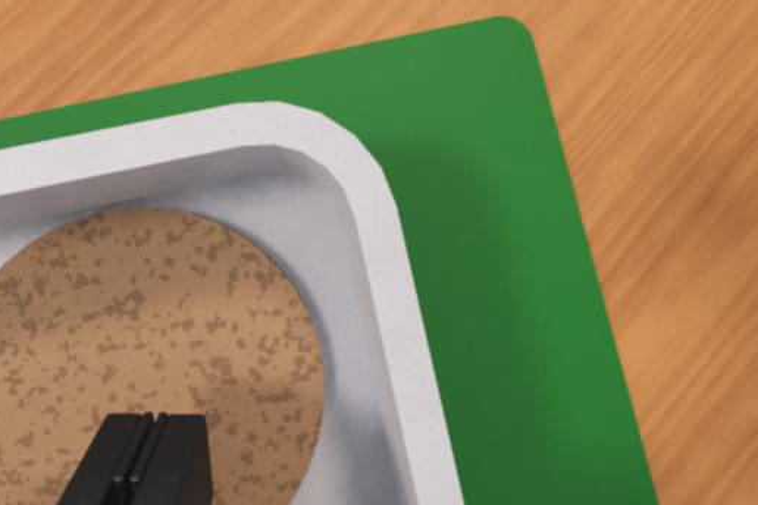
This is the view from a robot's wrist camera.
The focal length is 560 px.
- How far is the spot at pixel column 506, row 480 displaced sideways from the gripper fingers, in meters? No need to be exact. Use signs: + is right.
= 0.08
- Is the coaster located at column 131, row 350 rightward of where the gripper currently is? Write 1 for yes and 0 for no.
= 0
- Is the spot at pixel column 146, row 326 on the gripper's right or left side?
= left
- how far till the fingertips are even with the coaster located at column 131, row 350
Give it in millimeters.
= 22
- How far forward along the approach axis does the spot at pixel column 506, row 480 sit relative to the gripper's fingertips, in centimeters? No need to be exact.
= 2
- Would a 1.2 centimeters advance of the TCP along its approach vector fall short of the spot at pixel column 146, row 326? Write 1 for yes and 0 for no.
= 1
